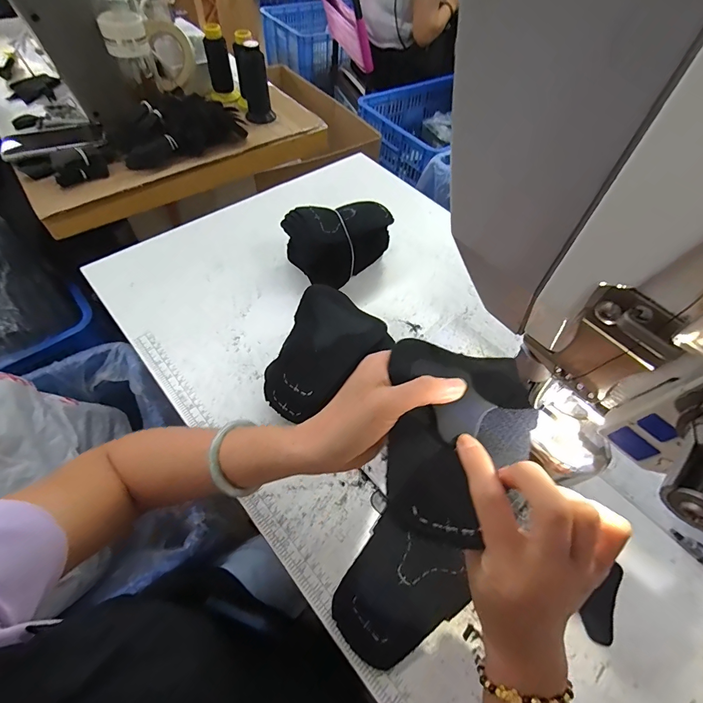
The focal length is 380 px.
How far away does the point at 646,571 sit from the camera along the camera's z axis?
355mm

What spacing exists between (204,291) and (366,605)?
0.42 meters

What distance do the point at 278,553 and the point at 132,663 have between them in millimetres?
153

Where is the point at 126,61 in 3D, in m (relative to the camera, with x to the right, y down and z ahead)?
(-0.370, -0.476, 0.626)

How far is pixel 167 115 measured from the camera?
63.3cm

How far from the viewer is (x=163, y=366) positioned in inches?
18.13

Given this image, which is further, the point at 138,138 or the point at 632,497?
the point at 138,138

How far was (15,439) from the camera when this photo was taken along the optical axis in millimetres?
428

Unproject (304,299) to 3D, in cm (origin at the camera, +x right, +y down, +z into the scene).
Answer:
(-5.4, -6.0, 43.6)

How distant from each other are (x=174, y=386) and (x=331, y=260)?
0.831 ft

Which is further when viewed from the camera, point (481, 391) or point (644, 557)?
point (644, 557)

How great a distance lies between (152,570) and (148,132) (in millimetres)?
660

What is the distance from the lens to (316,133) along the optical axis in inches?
30.58

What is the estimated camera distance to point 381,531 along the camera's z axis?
0.37 metres

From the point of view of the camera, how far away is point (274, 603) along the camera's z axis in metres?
0.48

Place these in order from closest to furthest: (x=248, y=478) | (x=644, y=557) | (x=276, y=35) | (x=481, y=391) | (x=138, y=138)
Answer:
1. (x=481, y=391)
2. (x=248, y=478)
3. (x=644, y=557)
4. (x=138, y=138)
5. (x=276, y=35)

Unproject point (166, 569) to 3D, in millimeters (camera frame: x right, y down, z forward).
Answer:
(-242, 285, 498)

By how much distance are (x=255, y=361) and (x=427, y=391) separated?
0.28 metres

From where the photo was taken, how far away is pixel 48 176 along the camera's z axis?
0.61m

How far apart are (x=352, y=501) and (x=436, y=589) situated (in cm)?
10.8

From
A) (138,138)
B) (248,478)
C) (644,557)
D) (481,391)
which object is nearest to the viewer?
(481,391)

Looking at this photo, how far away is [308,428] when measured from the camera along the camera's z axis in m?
0.27

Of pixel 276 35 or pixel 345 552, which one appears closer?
pixel 345 552
